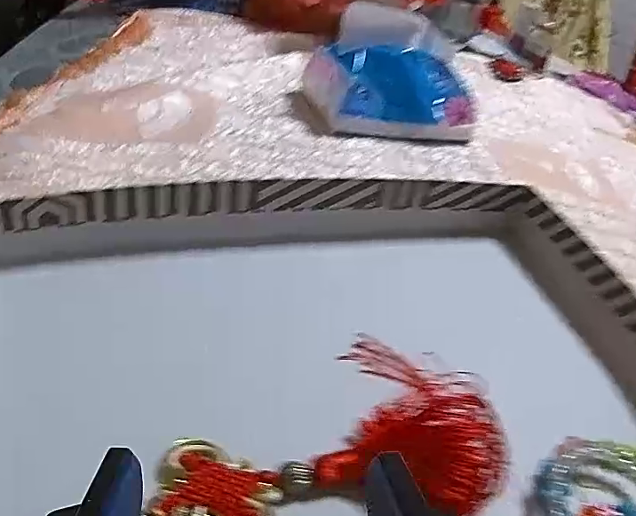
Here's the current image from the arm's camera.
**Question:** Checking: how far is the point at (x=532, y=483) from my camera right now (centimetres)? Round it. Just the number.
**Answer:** 20

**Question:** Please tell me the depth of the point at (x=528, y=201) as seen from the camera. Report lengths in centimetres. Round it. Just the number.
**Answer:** 33

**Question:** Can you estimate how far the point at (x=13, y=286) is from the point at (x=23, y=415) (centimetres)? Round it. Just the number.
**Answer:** 8

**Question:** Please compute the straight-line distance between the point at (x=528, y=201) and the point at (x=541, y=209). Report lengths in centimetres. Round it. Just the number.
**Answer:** 1

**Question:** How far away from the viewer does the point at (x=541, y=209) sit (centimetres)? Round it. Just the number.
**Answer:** 33

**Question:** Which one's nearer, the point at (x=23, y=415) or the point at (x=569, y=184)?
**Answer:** point at (x=23, y=415)

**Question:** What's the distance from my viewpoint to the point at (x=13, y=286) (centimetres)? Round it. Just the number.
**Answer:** 23

